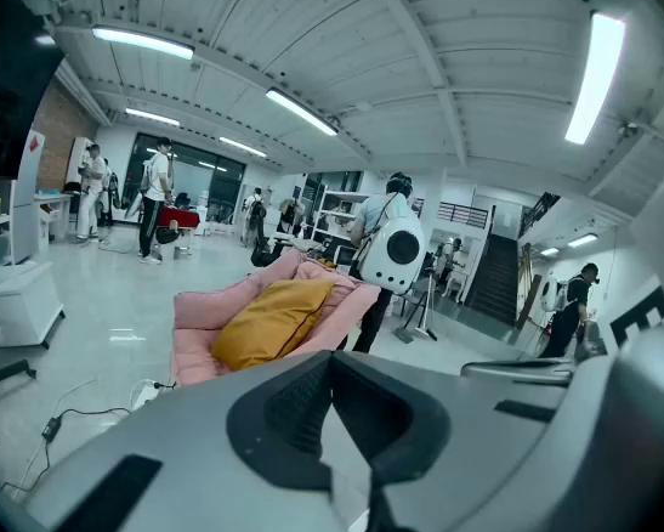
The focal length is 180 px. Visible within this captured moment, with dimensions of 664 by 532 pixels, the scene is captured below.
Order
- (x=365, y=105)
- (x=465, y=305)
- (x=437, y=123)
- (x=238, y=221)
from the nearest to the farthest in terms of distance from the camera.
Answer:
(x=365, y=105), (x=437, y=123), (x=465, y=305), (x=238, y=221)

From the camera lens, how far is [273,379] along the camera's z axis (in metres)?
0.068

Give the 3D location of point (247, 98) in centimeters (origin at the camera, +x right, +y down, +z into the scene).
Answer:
(-137.6, -273.1, 217.1)

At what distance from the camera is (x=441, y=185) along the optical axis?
105.15 inches

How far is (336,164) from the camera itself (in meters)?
4.199

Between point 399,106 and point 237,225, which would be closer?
point 399,106

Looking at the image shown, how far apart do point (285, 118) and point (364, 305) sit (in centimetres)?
363.6

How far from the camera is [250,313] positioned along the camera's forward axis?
0.690 metres

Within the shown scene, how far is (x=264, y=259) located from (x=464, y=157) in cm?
331.2

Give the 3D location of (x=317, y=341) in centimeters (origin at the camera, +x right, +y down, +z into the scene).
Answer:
(-4.8, 25.4, 58.4)

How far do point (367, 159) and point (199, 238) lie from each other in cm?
434.0

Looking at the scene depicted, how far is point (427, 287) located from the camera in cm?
242.6

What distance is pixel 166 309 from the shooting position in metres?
1.340

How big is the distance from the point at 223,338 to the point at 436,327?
10.348ft

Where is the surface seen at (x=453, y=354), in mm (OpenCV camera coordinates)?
(1565, 1142, 1999)

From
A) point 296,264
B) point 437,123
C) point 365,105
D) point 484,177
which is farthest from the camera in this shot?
point 484,177

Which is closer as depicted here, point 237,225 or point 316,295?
point 316,295

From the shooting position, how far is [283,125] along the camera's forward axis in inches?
118.15

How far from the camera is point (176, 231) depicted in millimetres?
2233

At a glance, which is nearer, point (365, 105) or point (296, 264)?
point (296, 264)

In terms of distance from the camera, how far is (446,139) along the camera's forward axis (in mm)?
2163

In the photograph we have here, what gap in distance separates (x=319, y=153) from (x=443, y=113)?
10.098 feet

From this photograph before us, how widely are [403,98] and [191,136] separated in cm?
500.9
